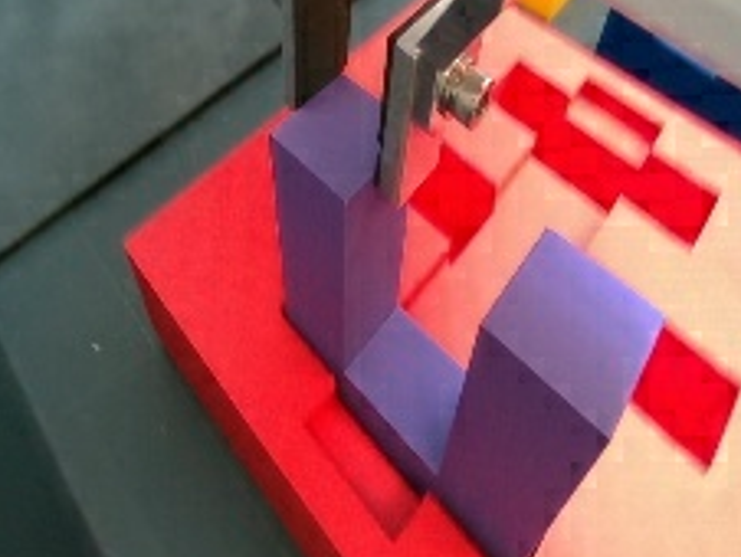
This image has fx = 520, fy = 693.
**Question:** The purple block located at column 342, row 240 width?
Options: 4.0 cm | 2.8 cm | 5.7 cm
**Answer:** 4.0 cm

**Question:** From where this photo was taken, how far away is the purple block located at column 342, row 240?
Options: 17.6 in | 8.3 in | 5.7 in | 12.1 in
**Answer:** 5.7 in

